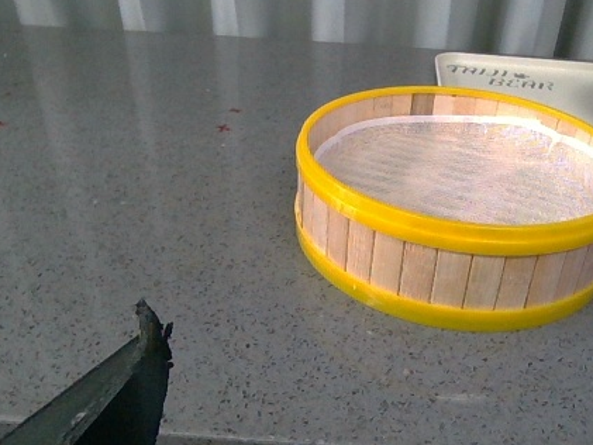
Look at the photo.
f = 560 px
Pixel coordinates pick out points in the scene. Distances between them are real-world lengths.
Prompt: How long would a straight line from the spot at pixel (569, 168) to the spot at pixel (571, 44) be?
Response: 50.6 centimetres

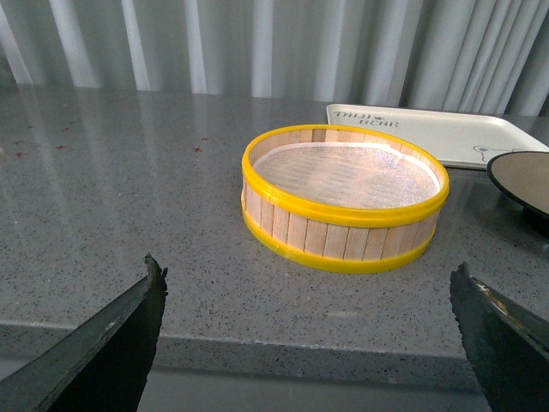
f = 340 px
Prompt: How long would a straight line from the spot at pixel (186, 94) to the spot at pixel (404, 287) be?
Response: 69.8 centimetres

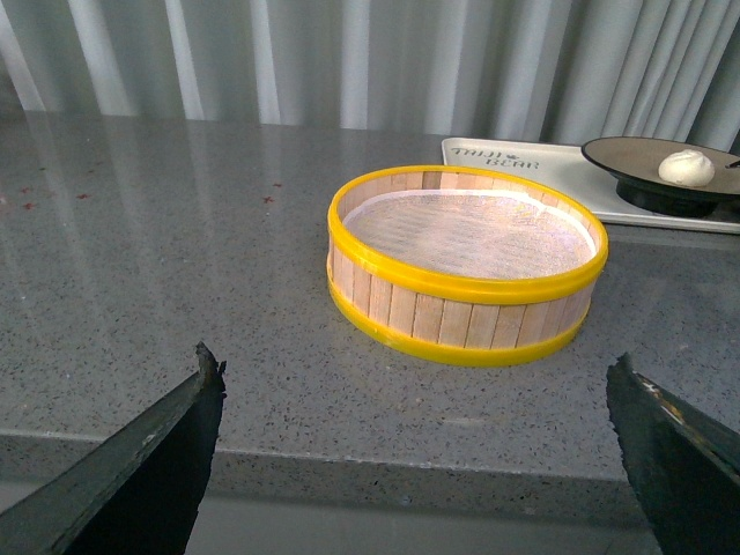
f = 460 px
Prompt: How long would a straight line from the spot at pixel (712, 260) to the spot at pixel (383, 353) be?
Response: 37.8 centimetres

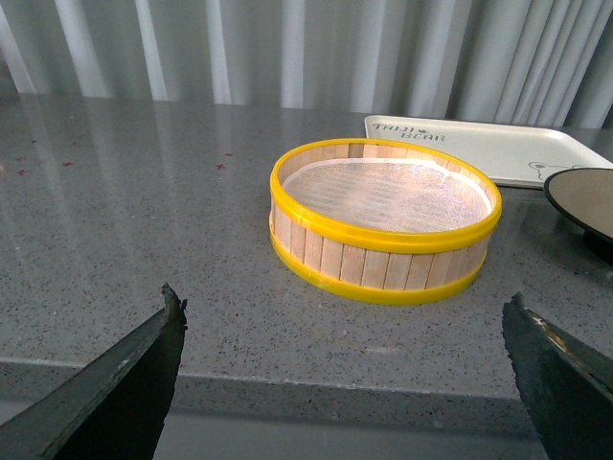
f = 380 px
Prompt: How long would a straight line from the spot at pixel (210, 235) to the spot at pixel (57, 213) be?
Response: 17.6 centimetres

